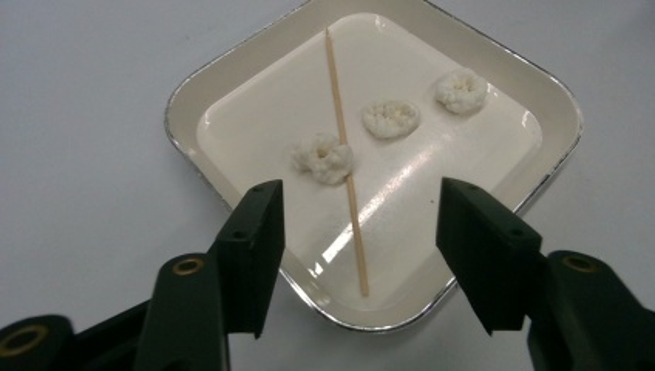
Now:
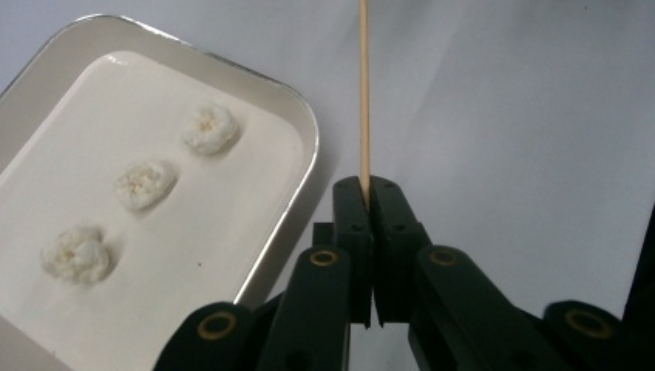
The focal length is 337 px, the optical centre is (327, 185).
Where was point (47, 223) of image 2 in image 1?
[289, 125]
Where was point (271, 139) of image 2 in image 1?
[510, 119]
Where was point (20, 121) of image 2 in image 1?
[288, 39]
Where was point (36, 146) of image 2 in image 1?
[289, 63]
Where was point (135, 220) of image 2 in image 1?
[373, 146]
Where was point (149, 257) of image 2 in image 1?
[383, 180]
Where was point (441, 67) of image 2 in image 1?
out of view
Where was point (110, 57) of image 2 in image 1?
[366, 16]
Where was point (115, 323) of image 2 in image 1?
[341, 227]
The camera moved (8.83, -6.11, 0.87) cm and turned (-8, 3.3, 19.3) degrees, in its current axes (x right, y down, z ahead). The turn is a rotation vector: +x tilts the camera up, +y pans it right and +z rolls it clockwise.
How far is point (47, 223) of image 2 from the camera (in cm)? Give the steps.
Match in image 1: (289, 125)
Lens distortion: small
Corrected for the turn = (289, 125) rotated by (8, -3.3, -19.3) degrees = (241, 95)
Shift in x = 241 - 47 = 194 px
Pixels from centre = 241 - 327 = -86 px
Depth = (focal length × move right - pixels from centre × move ahead) / shift = (337 × 8.83 - (-86) × 0.87) / 194 = (2975.71 - (-74.82)) / 194 = 3050.53 / 194 = 15.7 cm
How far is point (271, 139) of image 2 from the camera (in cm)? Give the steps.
Match in image 1: (510, 119)
Lens distortion: small
Corrected for the turn = (510, 119) rotated by (8, -3.3, -19.3) degrees = (454, 16)
Shift in x = 454 - 271 = 183 px
Pixels from centre = 454 - 327 = 127 px
Depth = (focal length × move right - pixels from centre × move ahead) / shift = (337 × 8.83 - 127 × 0.87) / 183 = (2975.71 - 110.49) / 183 = 2865.22 / 183 = 15.7 cm
